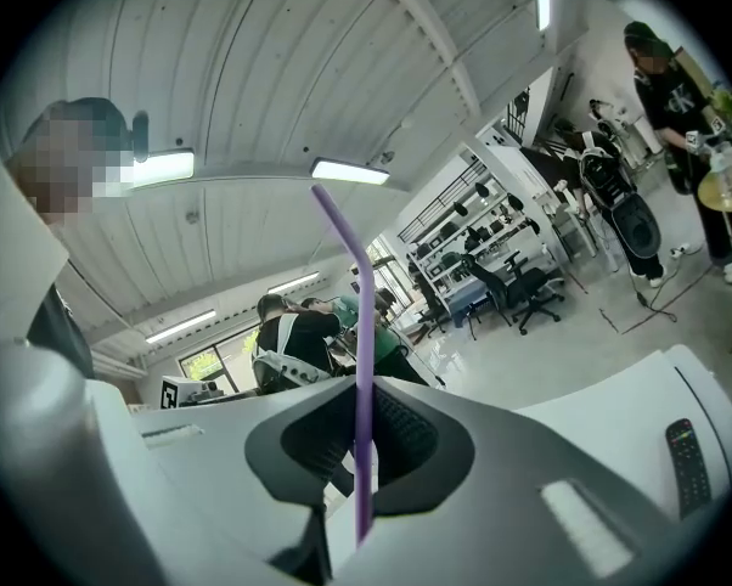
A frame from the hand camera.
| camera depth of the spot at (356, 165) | 1.73 m. |
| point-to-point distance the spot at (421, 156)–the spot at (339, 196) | 1.63 m. |
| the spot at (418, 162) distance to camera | 2.80 m. |
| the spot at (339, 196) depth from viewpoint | 2.57 m. |
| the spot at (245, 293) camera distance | 3.44 m. |
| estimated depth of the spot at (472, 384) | 1.60 m. |
